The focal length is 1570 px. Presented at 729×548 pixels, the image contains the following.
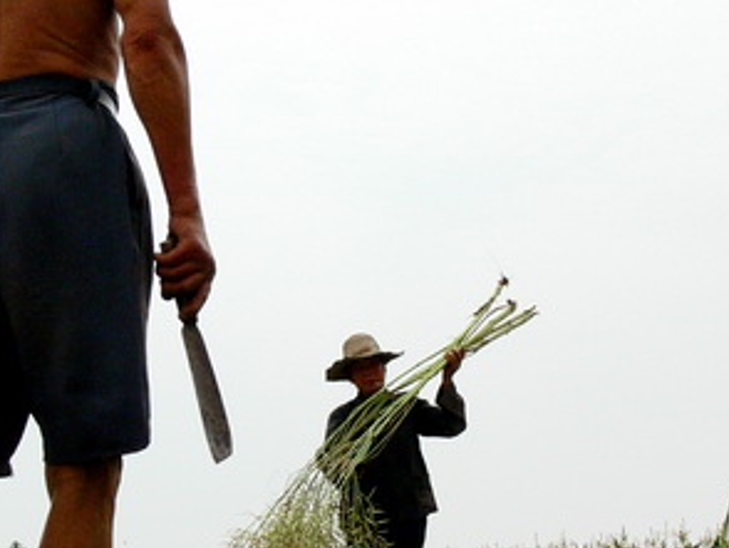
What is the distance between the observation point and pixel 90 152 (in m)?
3.67

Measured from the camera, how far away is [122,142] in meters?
3.79

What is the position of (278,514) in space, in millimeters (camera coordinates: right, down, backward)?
(-384, 1081, -7011)

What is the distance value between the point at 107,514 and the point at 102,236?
66cm

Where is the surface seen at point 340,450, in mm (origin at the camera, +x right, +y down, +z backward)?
(-109, 807, -7181)

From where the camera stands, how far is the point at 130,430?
3610mm

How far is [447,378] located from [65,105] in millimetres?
3787

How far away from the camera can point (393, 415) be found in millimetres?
7297

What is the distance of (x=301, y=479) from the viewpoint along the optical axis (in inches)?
280

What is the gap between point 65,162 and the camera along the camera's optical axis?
3642 millimetres

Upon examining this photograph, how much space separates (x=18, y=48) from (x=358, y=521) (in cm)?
387

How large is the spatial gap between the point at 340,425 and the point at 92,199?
401 centimetres

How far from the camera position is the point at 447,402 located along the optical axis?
7494 millimetres

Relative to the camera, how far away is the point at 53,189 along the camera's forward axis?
3.62 metres

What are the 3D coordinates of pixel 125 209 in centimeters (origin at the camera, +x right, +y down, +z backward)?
(-57, -15, -371)

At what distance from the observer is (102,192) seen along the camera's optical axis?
366cm
